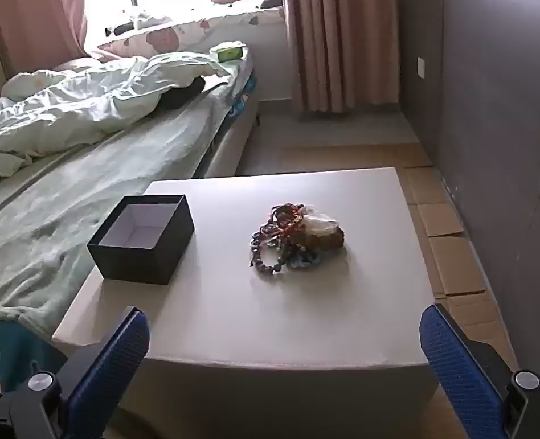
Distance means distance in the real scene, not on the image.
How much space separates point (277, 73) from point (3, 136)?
150.0cm

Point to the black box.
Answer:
(143,239)

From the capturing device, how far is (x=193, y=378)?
0.333m

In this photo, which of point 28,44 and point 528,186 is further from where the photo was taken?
point 28,44

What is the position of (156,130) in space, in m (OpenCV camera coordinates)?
(-0.306, -0.236, 0.885)

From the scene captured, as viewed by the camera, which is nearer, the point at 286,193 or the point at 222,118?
the point at 286,193

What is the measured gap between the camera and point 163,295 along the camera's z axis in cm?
40.3

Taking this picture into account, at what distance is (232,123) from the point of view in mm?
1320

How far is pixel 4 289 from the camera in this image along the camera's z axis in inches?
17.13

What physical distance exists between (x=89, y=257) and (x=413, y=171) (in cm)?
127.1

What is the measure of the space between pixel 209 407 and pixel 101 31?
271.7cm

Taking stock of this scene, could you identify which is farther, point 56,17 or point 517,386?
point 56,17

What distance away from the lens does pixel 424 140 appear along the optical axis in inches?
58.37

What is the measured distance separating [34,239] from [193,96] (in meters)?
0.708

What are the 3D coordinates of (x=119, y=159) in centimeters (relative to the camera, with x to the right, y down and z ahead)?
(-35.6, -14.0, 76.6)

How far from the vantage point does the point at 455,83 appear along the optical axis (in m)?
1.009

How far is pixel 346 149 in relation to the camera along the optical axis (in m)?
1.595

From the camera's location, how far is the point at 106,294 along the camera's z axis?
414 millimetres
